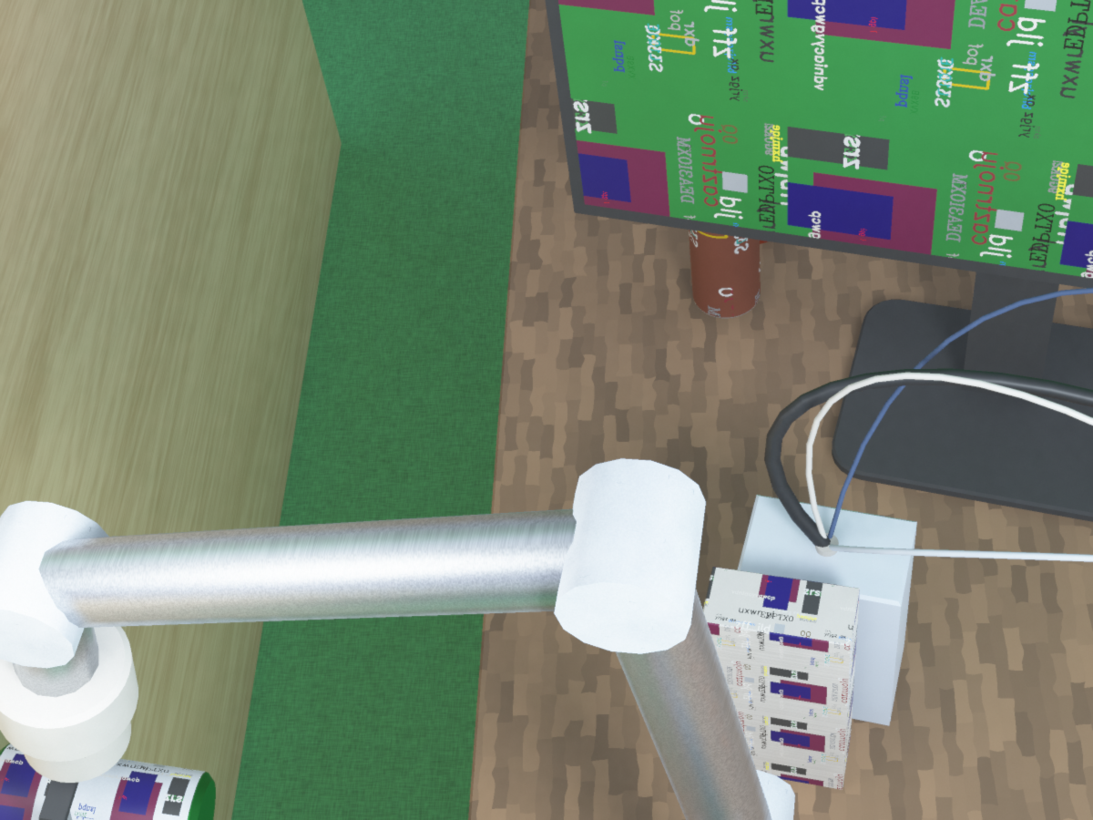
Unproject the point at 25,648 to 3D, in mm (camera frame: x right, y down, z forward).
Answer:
(-238, 109, 799)

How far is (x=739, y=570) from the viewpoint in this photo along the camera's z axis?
1.01 m

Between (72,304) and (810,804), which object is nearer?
(810,804)

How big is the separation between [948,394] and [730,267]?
18.7cm

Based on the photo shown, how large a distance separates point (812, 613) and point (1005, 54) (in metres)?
0.35

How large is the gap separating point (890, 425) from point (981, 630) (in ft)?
0.57

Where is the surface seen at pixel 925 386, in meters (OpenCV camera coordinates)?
(0.281, -0.017, 1.294)

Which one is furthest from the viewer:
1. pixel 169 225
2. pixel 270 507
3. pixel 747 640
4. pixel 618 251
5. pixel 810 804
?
pixel 270 507

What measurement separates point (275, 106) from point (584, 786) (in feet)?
3.86

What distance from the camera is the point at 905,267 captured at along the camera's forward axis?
4.529ft

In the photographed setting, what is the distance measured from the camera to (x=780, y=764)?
1111mm

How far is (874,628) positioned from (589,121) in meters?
0.38

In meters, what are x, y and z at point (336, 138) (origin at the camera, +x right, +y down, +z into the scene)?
(-0.288, -0.372, 2.399)

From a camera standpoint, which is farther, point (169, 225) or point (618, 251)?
point (169, 225)

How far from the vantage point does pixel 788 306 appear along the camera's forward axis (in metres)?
1.37

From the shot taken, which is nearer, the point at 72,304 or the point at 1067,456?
the point at 1067,456

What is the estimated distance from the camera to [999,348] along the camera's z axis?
1.24 metres

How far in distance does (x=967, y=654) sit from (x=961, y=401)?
8.12 inches

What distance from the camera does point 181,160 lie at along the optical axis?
1.73 metres

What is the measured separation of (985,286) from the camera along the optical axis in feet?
3.92

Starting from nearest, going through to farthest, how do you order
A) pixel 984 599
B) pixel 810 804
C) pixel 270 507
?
pixel 810 804 < pixel 984 599 < pixel 270 507

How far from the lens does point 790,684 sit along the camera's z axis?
3.364 feet

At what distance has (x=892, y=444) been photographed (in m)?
1.27
